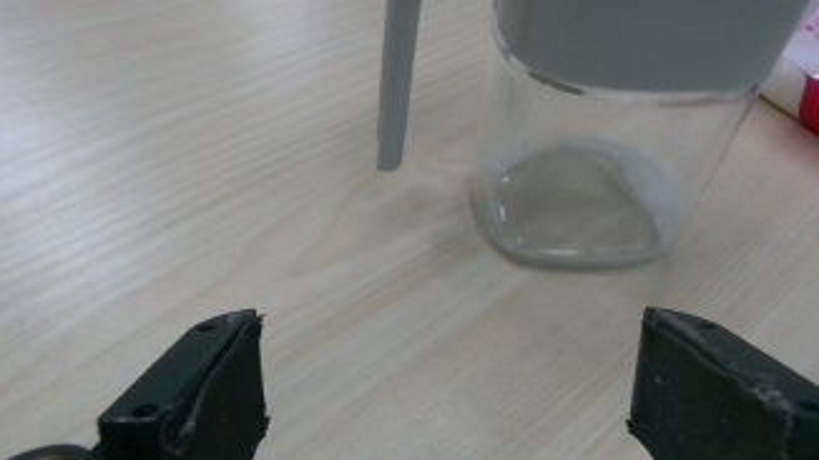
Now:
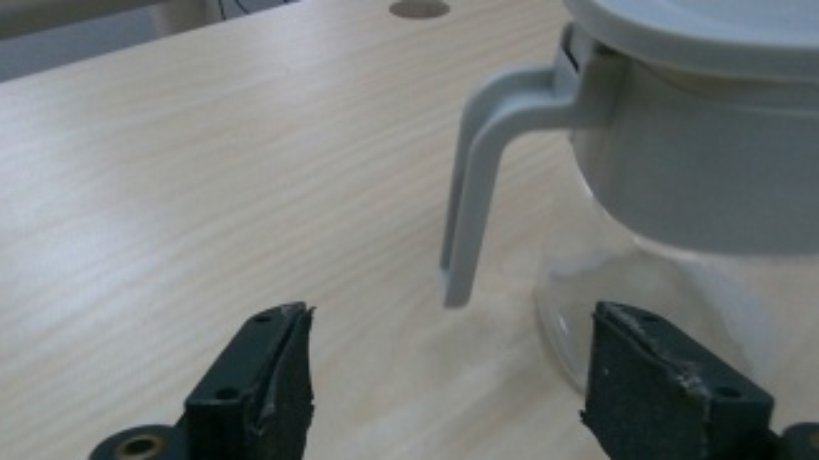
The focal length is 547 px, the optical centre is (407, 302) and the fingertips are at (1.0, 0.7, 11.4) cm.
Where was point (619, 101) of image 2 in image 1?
out of view
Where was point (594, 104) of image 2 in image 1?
out of view
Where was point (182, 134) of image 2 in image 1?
[140, 36]
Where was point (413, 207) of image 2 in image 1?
[364, 103]
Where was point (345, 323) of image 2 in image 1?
[288, 197]
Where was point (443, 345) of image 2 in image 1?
[381, 215]
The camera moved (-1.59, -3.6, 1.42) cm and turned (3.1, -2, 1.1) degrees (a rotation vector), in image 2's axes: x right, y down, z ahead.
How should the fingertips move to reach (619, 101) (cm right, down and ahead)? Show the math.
Match in image 1: out of view, so can't triangulate
Depth by eye ~ 12.2 cm
Right of the camera = (x - centre x) * depth / focal length = (619 - 407) * 12.2 / 547 = 4.7 cm
Down from the camera = (y - centre y) * depth / focal length = (101 - 302) * 12.2 / 547 = -4.5 cm
From the fingertips = (right, down, depth) - fingertips = (4.7, -4.5, 12.2) - (1.0, 0.7, 11.4) = (3.7, -5.2, 0.8) cm
Between the fingers? no
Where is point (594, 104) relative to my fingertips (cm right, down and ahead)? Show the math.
Match in image 1: out of view, so can't triangulate
Depth by eye ~ 12.5 cm
Right of the camera = (x - centre x) * depth / focal length = (594 - 407) * 12.5 / 547 = 4.3 cm
Down from the camera = (y - centre y) * depth / focal length = (104 - 302) * 12.5 / 547 = -4.5 cm
From the fingertips = (right, down, depth) - fingertips = (4.3, -4.5, 12.5) - (1.0, 0.7, 11.4) = (3.3, -5.2, 1.1) cm
Between the fingers? no
